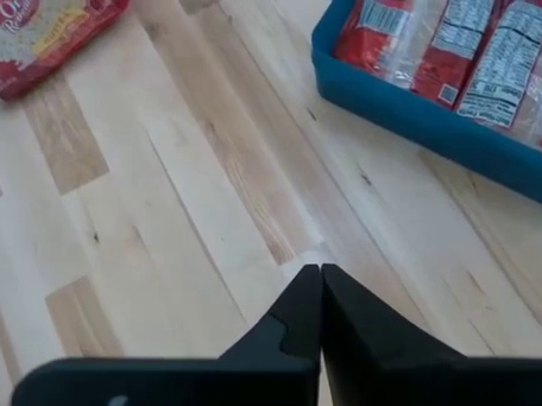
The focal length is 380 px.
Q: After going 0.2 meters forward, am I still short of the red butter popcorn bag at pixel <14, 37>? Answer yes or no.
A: Yes
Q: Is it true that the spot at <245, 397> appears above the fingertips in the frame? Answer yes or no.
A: No
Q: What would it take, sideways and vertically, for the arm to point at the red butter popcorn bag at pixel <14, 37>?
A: 0.270 meters to the left; 0.089 meters up
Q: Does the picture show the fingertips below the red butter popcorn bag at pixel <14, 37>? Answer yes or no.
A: Yes
